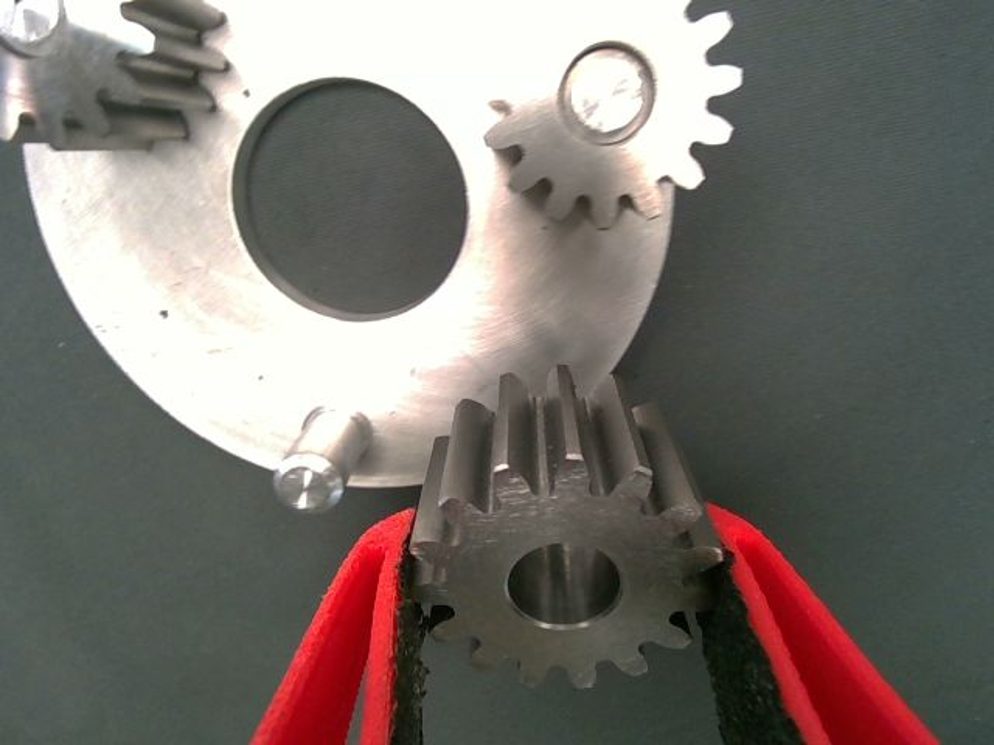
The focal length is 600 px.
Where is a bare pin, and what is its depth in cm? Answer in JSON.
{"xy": [319, 463], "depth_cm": 12.2}
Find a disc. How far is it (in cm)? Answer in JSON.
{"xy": [171, 309], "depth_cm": 13.4}
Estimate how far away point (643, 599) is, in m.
0.082
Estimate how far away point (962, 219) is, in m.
0.132
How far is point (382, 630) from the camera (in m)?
0.068
